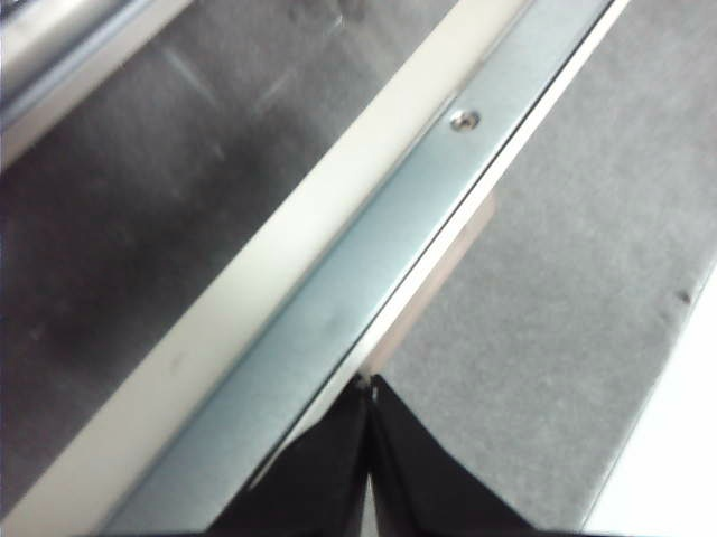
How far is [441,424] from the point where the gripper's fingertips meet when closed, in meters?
0.124

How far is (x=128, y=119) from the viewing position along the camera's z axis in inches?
8.71

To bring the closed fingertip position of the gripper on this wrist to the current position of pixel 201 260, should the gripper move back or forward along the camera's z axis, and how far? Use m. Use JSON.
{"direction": "forward", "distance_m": 0.098}

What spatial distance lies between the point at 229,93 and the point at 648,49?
23.7cm

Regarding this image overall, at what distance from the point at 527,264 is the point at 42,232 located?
21.8cm

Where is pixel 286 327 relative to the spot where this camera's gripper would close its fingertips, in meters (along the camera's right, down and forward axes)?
(-0.017, -0.018, -0.020)

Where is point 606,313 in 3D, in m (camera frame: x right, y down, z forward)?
(0.123, 0.023, 0.262)

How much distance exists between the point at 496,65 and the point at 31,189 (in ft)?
0.625

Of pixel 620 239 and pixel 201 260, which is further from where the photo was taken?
pixel 620 239

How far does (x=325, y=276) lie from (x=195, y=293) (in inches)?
5.14

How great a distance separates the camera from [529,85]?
11.5 centimetres

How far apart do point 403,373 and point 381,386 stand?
12.7 cm

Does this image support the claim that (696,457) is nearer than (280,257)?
No

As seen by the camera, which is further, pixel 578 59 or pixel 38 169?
pixel 38 169

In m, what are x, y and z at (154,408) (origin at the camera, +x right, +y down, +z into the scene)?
(-0.042, 0.027, 0.100)

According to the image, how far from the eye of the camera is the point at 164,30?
22.9cm

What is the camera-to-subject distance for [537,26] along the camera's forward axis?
0.120m

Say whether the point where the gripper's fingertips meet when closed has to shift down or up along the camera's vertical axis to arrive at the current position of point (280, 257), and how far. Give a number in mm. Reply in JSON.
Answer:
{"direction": "up", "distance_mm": 32}

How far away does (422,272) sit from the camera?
108 millimetres

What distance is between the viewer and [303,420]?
0.098m

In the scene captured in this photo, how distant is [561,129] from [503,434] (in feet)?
0.529

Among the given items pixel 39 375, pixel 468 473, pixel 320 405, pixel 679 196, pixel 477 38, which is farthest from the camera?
pixel 679 196

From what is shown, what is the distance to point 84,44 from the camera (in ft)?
0.513

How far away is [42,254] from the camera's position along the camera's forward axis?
207 mm

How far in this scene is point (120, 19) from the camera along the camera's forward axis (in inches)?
6.41

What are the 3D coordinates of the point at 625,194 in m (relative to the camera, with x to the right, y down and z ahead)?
(0.139, -0.040, 0.275)

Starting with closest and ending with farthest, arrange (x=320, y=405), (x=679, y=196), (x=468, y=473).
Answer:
(x=468, y=473), (x=320, y=405), (x=679, y=196)
